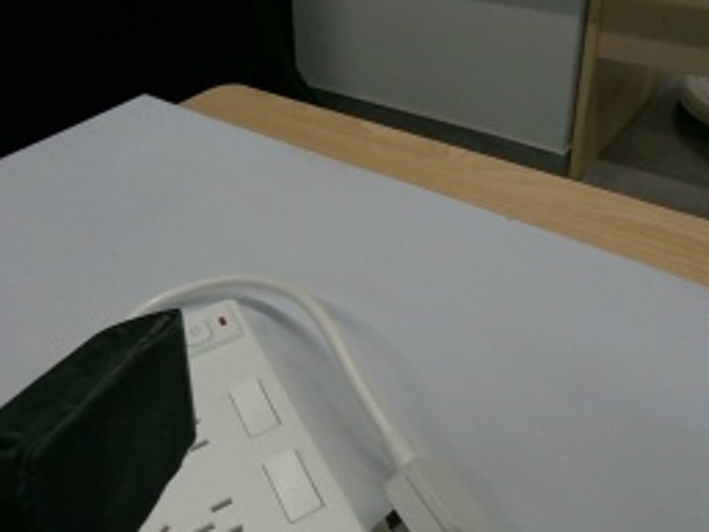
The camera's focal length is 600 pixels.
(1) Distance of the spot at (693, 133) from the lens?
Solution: 164.5 cm
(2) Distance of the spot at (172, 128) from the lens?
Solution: 54.8 cm
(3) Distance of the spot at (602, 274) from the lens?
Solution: 33.9 cm
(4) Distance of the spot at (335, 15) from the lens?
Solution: 165.1 cm
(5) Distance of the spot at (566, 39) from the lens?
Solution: 133.7 cm
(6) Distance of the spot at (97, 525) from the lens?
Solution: 6.8 cm
